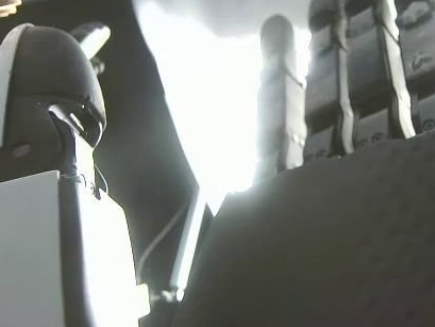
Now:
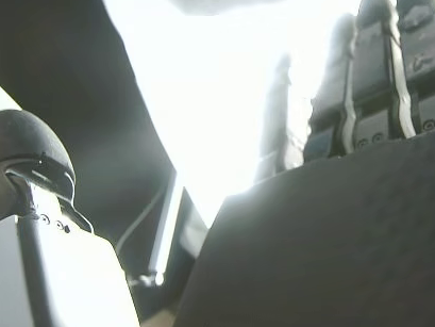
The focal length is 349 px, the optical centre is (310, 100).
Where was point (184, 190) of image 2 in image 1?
[206, 206]
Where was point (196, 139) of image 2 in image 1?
[220, 155]
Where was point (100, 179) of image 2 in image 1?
[126, 192]
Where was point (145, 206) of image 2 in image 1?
[168, 221]
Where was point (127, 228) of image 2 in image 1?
[151, 241]
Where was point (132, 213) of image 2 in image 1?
[155, 227]
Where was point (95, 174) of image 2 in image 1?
[121, 187]
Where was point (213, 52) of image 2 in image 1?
[241, 72]
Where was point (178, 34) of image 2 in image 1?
[208, 55]
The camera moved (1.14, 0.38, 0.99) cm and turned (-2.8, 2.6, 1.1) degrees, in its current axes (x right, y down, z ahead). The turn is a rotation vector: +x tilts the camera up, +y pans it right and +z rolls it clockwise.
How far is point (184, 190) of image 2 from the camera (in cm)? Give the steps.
Same point in image 1: (206, 206)
Lens distortion: small
With the camera's turn undone = (206, 206) rotated by (2.8, -2.6, -1.1) degrees = (192, 191)
Parallax in x = 192 - 184 = 8 px, too small to triangulate
Depth by eye ≈ 66.3 cm
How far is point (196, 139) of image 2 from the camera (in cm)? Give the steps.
Same point in image 1: (220, 155)
Lens distortion: small
With the camera's turn undone = (220, 155) rotated by (2.8, -2.6, -1.1) degrees = (204, 140)
Parallax in x = 204 - 196 = 8 px, too small to triangulate
Depth by eye ≈ 56.5 cm
